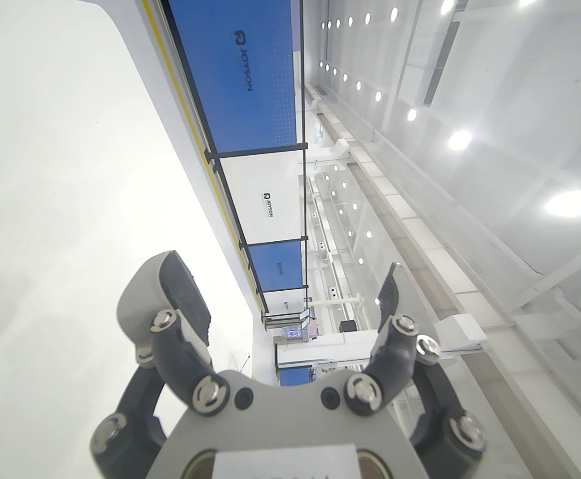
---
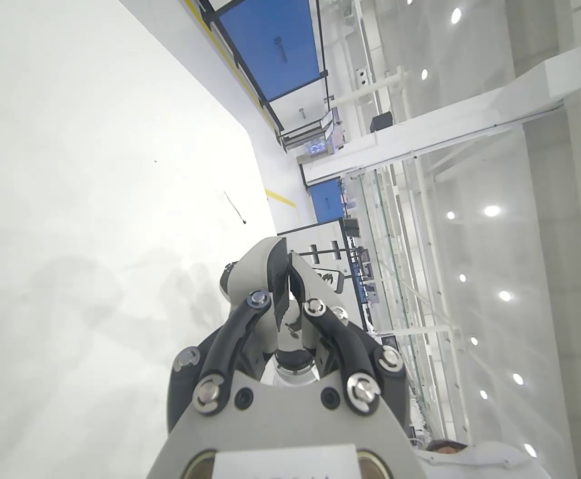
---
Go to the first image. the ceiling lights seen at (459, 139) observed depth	2.57 metres.
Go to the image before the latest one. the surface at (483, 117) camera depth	2.21 metres.
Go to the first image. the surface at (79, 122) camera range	0.22 metres.
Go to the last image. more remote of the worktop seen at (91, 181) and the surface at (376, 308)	The surface at (376, 308).
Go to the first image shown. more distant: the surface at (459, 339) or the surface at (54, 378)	The surface at (459, 339).
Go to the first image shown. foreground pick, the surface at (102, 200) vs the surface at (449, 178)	The surface at (102, 200).
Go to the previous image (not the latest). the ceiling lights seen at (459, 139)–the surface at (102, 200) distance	3.63 metres.
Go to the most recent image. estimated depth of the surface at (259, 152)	2.62 metres.
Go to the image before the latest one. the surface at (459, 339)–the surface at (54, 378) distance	3.39 metres.
